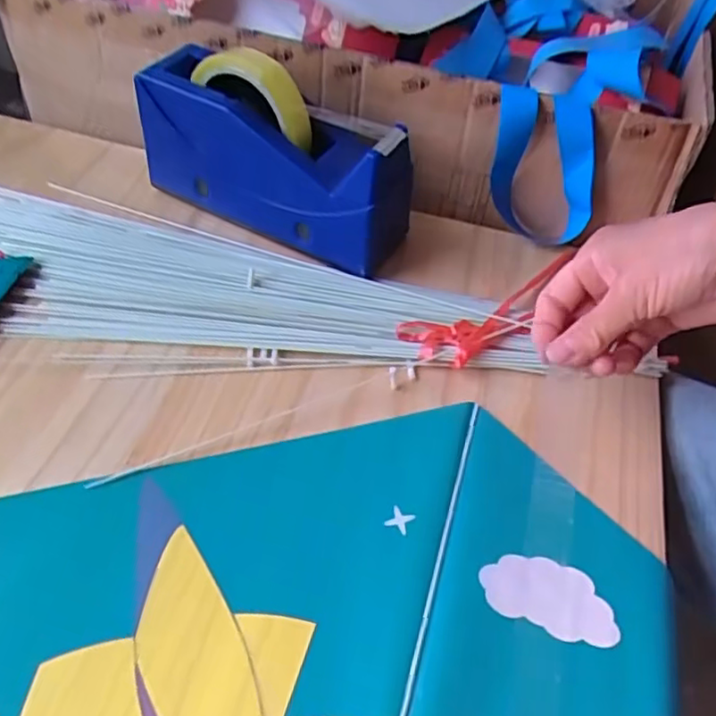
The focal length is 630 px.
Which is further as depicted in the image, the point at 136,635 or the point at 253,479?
the point at 253,479

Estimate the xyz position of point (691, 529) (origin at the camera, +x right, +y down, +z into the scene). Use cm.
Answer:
(21.0, 10.8, 39.9)

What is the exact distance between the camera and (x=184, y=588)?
1.054 feet

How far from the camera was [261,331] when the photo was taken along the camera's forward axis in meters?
0.428

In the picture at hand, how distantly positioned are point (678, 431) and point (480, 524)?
0.520ft

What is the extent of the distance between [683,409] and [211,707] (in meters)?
0.332

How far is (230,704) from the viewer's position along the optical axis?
0.948 feet

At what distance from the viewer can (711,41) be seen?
523 millimetres

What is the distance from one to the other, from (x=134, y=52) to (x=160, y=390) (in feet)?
1.044

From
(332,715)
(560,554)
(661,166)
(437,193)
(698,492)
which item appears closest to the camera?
(332,715)

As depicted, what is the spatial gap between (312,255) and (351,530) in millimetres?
220

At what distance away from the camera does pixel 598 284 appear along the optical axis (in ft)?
1.146

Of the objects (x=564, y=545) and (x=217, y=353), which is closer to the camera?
(x=564, y=545)

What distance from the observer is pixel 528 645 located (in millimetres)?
314

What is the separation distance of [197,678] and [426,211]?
38.8 centimetres

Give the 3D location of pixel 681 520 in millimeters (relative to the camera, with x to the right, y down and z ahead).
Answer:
(205, 103, 401)

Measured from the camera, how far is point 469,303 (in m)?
0.447

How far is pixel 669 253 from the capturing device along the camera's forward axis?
0.303 meters

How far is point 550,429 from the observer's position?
1.352 ft

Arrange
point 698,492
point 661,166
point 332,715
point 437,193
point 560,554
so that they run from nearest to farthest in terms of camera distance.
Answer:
point 332,715 < point 560,554 < point 698,492 < point 661,166 < point 437,193

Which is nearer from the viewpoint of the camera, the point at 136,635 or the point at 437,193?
the point at 136,635

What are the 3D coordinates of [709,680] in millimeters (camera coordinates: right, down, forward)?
(429, 394, 773)

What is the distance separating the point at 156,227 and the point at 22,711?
1.090 ft
